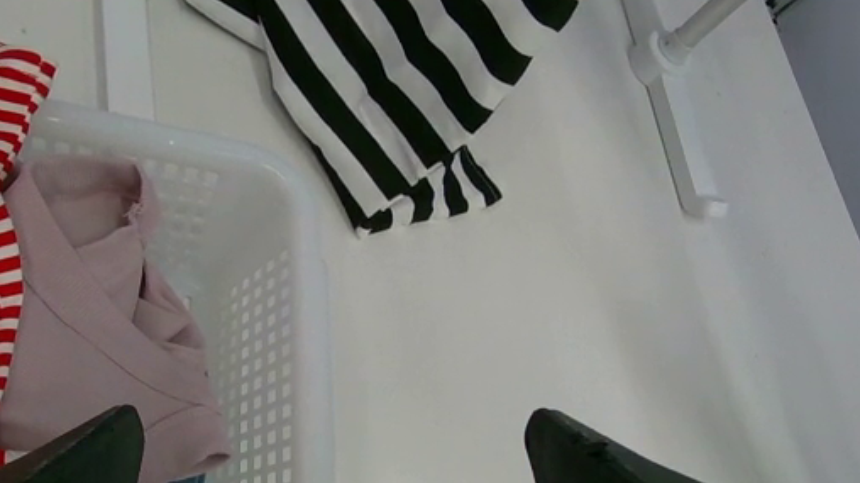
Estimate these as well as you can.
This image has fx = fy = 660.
The basket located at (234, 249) is located 24.6 centimeters from the end effector's fingertips.
The TCP must translate sideways to align with the fabric located at (396, 29), by 3.2 centimeters to the right.
Projected onto the approach axis, the distance from the fingertips to the fabric located at (396, 29) comes to 35.2 centimeters.
